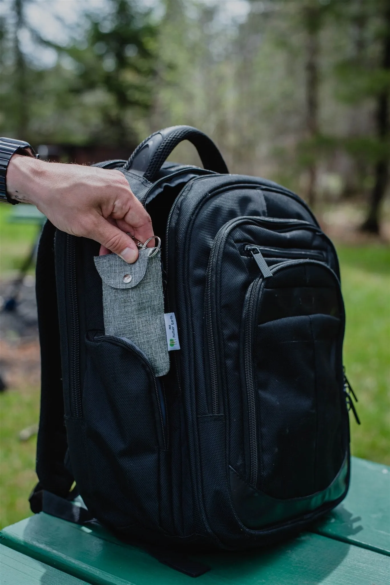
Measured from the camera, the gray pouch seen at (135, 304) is 90cm away.
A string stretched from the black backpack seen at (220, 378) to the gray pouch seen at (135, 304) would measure 12cm.
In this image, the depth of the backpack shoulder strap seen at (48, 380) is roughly 102cm.
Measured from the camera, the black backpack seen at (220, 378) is 91cm away.
